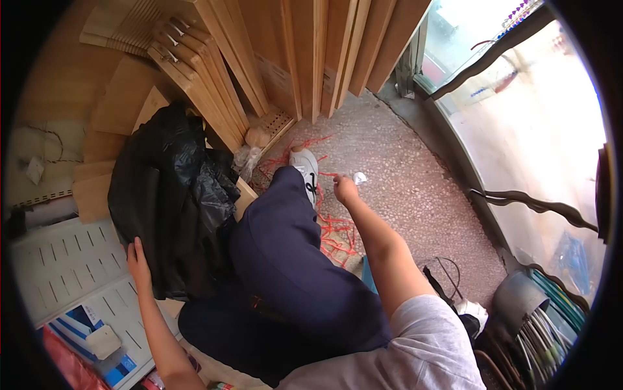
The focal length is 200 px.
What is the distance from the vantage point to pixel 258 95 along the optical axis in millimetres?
458

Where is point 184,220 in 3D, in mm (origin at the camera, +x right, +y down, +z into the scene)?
(-226, 49, 316)

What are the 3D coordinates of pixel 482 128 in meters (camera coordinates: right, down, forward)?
(0.519, -0.195, 0.394)

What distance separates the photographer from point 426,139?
62.3cm

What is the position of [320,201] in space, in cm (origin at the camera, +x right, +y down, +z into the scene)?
(5.0, 2.6, 74.1)

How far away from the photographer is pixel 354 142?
2.250 feet

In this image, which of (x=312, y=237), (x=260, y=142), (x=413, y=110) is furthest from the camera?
(x=413, y=110)

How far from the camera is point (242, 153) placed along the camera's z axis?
56.6cm

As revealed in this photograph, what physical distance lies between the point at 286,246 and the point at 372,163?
1.670 ft

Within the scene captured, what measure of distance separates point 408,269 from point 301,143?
574 millimetres

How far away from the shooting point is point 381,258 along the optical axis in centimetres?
34.3

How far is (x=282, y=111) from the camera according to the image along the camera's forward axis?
1.806 ft

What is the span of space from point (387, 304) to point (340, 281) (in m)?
0.103

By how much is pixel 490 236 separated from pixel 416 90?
27.74 inches

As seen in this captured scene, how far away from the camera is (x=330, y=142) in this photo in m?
0.702

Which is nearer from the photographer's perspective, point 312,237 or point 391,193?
point 312,237

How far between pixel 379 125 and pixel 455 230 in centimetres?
53.0

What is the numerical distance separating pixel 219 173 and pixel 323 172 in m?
0.435

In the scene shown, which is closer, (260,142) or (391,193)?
(260,142)

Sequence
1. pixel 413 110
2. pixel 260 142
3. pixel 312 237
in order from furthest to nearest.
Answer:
pixel 413 110 > pixel 260 142 > pixel 312 237

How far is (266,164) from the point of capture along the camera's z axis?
30.43 inches

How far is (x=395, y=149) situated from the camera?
0.656 m
